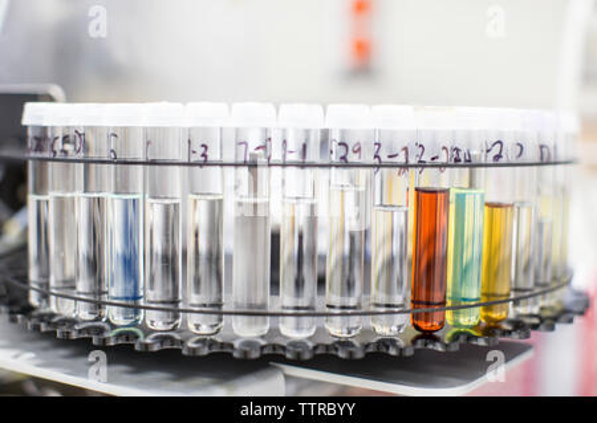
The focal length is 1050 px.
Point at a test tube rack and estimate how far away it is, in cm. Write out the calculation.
Pixel: (267, 268)
Edges: (0, 264), (557, 244)
Span in the image = sqrt((557 - 0)^2 + (264 - 244)^2) = 557 px
Real span: about 25.4 cm
Distance = focal length * real span / span in the image = 1050 * 25.4 / 557 = 47.9 cm
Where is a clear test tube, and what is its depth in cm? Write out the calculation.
Pixel: (252, 216)
Edges: (250, 336), (252, 102)
Span in the image = sqrt((252 - 250)^2 + (336 - 102)^2) = 234 px
Real span: about 10.5 cm
Distance = focal length * real span / span in the image = 1050 * 10.5 / 234 = 47.1 cm
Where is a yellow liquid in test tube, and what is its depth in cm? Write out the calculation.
Pixel: (496, 260)
Edges: (494, 322), (499, 203)
Span in the image = sqrt((499 - 494)^2 + (322 - 203)^2) = 119 px
Real span: about 5.8 cm
Distance = focal length * real span / span in the image = 1050 * 5.8 / 119 = 51.2 cm
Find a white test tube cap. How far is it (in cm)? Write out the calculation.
Pixel: (348, 117)
Edges: (325, 116), (370, 117)
Span in the image = sqrt((370 - 325)^2 + (117 - 116)^2) = 45 px
Real span: about 2.0 cm
Distance = focal length * real span / span in the image = 1050 * 2.0 / 45 = 46.7 cm
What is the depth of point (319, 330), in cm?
48.9
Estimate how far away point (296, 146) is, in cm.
48.5
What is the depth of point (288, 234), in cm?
47.5
